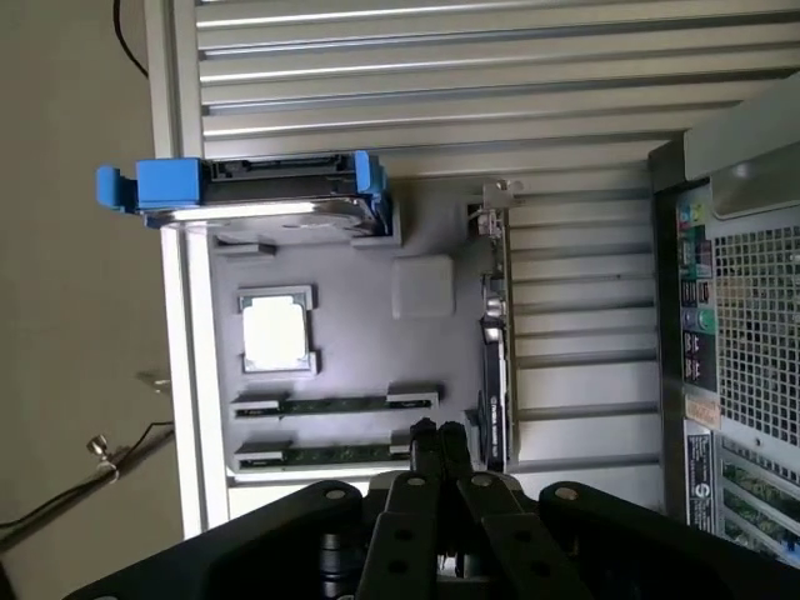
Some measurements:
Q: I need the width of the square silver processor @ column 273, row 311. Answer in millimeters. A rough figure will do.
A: 45 millimetres
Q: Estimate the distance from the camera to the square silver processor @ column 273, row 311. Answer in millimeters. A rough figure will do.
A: 345 millimetres
